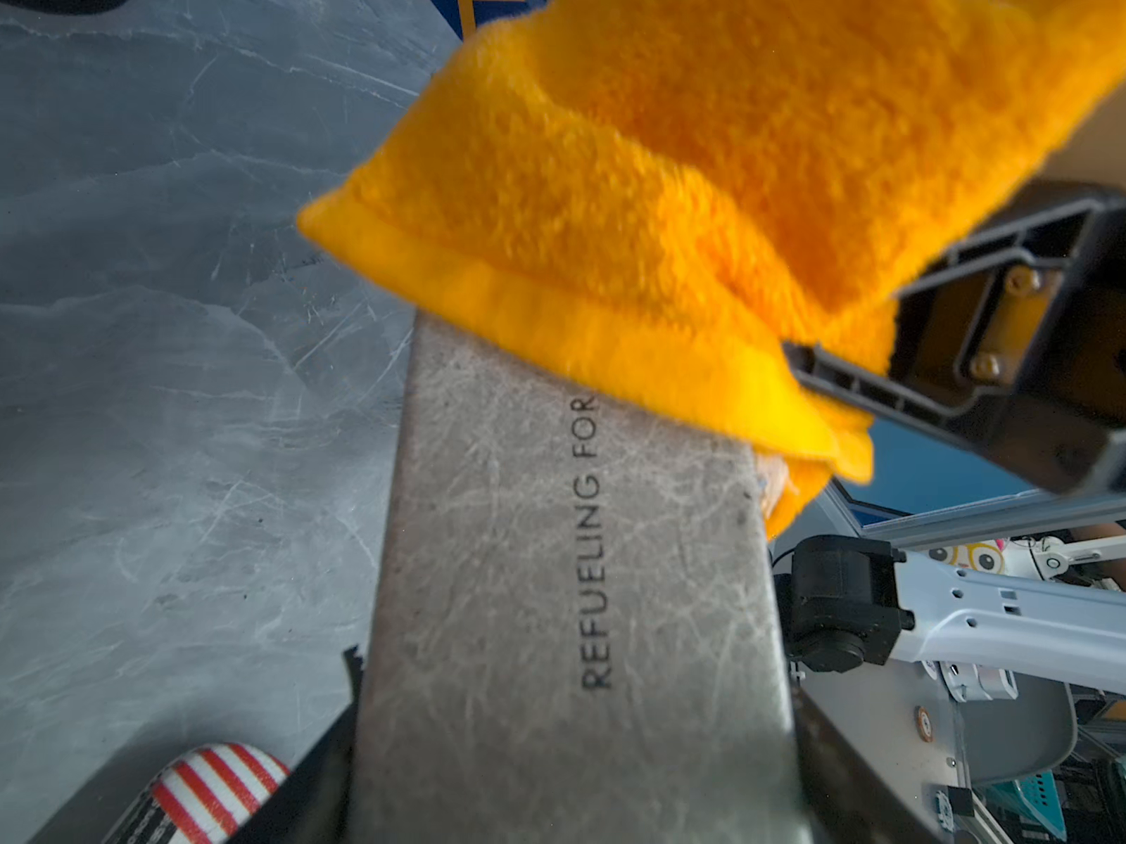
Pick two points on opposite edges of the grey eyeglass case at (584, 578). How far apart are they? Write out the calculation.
Physical size ≈ 6.2 cm
Edges: (379, 578), (770, 578)
Size in the image = 770 - 379 = 391 px
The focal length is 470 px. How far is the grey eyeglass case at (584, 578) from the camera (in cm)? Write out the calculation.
Depth = focal length · physical size / size in the image = 470 · 6.2 / 391 = 7.5 cm
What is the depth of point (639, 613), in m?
0.07
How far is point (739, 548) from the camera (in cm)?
7.7
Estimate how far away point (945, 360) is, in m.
0.14
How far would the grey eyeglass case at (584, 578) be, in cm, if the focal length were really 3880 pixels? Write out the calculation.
Depth = focal length · physical size / size in the image = 3880 · 6.2 / 391 = 61.5 cm
